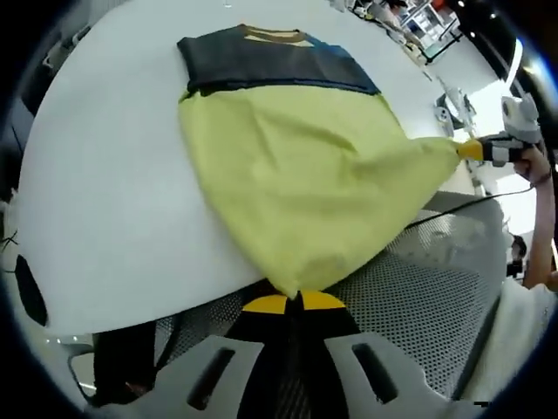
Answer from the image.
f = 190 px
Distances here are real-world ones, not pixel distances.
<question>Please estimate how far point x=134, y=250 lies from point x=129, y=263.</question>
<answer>1.3 centimetres</answer>
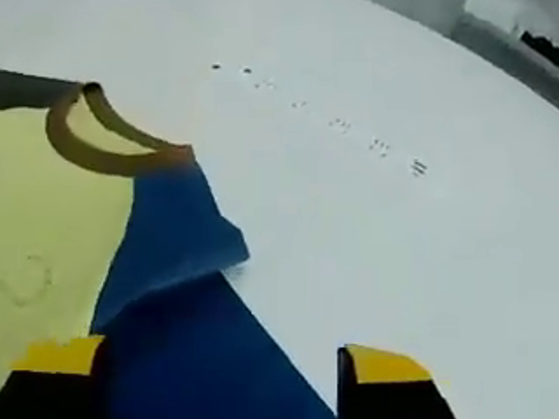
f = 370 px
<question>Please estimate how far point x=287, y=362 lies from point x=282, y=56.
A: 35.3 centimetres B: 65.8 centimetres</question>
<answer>A: 35.3 centimetres</answer>
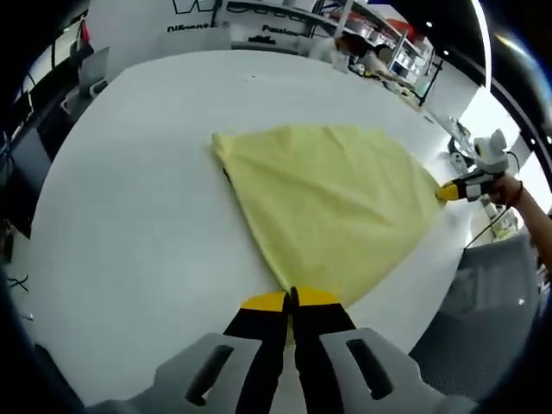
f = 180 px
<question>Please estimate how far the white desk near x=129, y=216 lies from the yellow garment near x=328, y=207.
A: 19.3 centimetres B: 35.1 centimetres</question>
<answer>A: 19.3 centimetres</answer>
